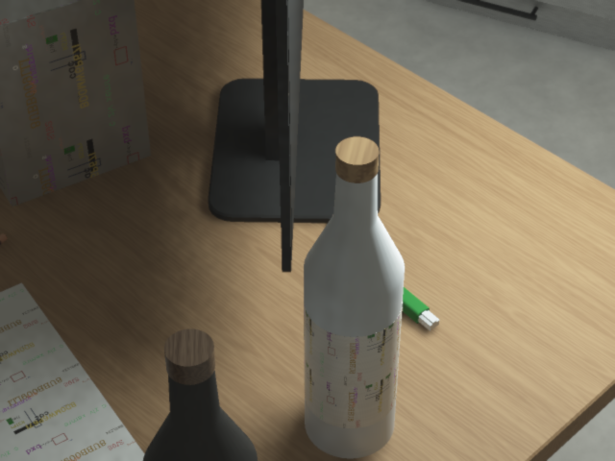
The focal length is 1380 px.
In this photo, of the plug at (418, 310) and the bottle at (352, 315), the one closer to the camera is the bottle.
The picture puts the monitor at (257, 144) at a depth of 5 feet.
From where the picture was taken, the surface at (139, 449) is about 4 feet away.
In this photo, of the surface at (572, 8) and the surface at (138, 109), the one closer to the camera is the surface at (138, 109).
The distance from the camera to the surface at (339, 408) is 4 feet.
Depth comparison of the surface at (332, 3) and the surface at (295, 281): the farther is the surface at (332, 3).
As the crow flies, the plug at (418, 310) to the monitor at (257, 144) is 1 foot.
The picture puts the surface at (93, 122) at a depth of 4 feet.
